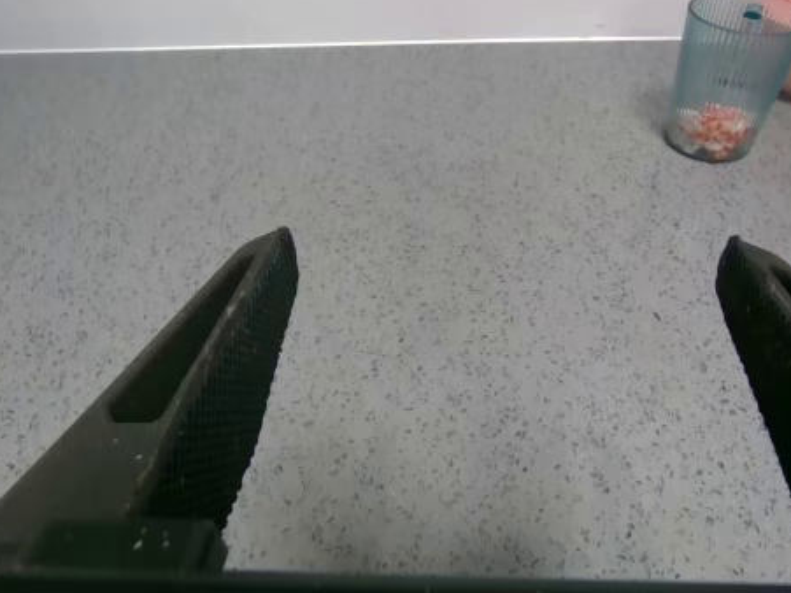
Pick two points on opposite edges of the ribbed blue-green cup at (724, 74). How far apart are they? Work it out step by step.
Physical size ≈ 7.6 cm
Endpoints: (677, 65), (782, 86)
Size in pixels = √((782 - 677)² + (86 - 65)²) = 107 px
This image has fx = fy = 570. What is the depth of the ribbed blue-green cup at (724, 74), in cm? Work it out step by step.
Depth = focal length · physical size / size in pixels = 570 · 7.6 / 107 = 40.5 cm
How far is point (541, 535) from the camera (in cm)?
25.7
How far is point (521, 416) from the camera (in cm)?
30.1
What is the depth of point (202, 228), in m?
0.414
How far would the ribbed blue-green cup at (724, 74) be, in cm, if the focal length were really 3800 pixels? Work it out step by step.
Depth = focal length · physical size / size in pixels = 3800 · 7.6 / 107 = 269.9 cm
